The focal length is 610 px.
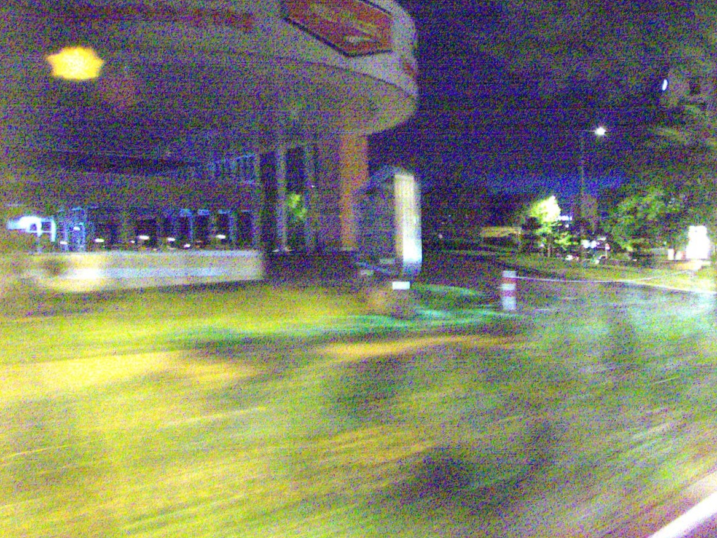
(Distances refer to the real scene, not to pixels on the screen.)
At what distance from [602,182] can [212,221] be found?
42.2 metres

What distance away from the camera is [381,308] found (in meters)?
12.6

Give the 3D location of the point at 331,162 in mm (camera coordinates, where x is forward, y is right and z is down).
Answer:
(53258, -2366, -8977)

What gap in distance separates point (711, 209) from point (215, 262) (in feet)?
153

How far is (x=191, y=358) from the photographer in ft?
24.8

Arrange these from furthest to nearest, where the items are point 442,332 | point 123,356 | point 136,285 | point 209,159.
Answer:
point 209,159 → point 136,285 → point 442,332 → point 123,356

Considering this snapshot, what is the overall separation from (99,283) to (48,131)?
42412 millimetres

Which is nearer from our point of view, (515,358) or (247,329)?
(515,358)

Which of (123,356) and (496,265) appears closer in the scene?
(123,356)

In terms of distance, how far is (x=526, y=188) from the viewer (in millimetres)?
73786

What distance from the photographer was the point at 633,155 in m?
51.7

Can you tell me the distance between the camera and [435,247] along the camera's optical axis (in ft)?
145

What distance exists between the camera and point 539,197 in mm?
72690

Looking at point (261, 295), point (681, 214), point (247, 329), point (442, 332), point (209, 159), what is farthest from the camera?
point (209, 159)

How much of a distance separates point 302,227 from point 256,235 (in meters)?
5.37

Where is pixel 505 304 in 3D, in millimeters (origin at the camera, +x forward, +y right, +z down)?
(14531, 3519, 822)

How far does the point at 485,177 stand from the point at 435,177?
6.01 meters

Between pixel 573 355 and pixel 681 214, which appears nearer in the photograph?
pixel 573 355

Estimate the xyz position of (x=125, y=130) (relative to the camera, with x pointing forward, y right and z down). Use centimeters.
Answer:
(5043, -1910, -1098)

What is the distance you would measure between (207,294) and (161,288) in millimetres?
1346

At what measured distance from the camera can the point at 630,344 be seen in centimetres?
811

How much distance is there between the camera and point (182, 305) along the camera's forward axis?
38.2 feet

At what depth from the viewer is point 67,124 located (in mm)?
47580
